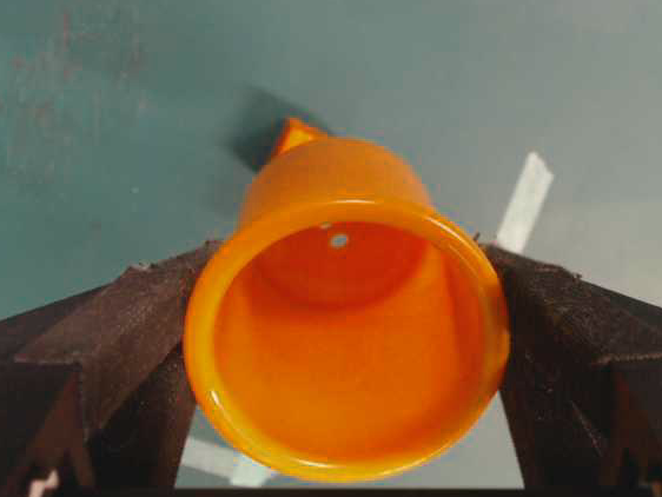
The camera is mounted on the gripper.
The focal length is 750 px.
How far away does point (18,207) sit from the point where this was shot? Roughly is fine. About 11 inches.
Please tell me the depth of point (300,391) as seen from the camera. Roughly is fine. About 6 inches.
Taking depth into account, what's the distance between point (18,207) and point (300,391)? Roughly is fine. About 7 inches.
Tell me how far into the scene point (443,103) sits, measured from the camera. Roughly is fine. About 11 inches.
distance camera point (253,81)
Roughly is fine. About 11 inches.
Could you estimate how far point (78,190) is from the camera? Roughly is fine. About 11 inches.
